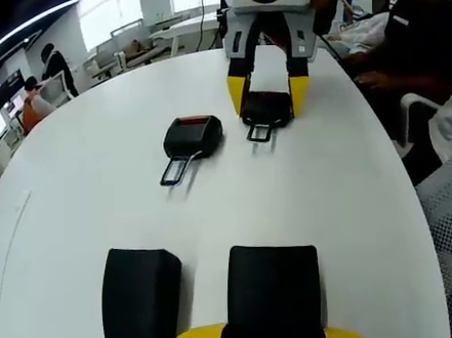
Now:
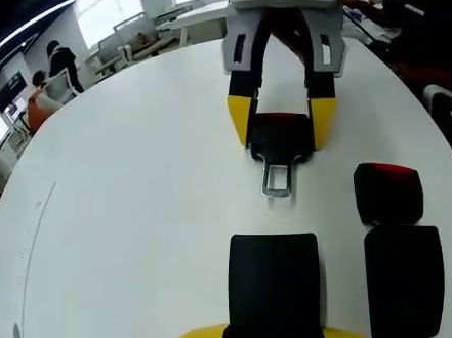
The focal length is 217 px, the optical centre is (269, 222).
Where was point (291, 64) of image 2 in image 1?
hidden
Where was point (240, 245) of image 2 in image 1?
moved
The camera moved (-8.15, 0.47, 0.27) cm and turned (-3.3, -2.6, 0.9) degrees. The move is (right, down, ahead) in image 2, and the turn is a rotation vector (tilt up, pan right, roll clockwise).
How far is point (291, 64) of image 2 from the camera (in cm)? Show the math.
Match in image 1: hidden, so can't triangulate
Depth ≈ 28.3 cm
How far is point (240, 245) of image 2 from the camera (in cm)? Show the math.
Match in image 1: it moved, so can't triangulate
Depth ≈ 10.9 cm
